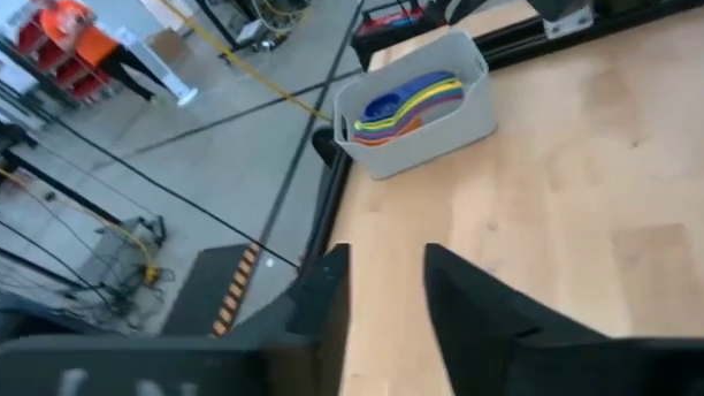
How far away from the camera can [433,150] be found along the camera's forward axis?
0.467 m

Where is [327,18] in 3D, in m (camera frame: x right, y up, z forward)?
(-0.239, 1.714, 3.576)

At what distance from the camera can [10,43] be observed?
4731 millimetres

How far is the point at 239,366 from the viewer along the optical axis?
35 mm

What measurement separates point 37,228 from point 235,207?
225.2 cm

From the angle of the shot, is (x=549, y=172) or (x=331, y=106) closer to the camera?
(x=549, y=172)

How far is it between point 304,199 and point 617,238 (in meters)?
1.734

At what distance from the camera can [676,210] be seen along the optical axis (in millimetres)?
298

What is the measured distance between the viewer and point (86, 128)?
17.649 feet

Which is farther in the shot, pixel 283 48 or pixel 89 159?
pixel 89 159

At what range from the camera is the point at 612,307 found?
0.278m

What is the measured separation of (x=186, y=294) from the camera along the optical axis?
1.964 metres

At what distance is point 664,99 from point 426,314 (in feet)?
1.040

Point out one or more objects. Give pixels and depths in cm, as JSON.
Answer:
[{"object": "basket", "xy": [414, 134], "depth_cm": 44.7}, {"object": "measuring cups", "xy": [408, 105], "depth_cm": 45.9}]

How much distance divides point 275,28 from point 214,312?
3.209 meters

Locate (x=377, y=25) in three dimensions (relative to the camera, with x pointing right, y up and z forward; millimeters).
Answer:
(129, 859, 1864)

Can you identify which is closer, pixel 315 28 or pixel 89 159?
pixel 315 28

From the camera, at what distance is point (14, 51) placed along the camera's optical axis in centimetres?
475.7
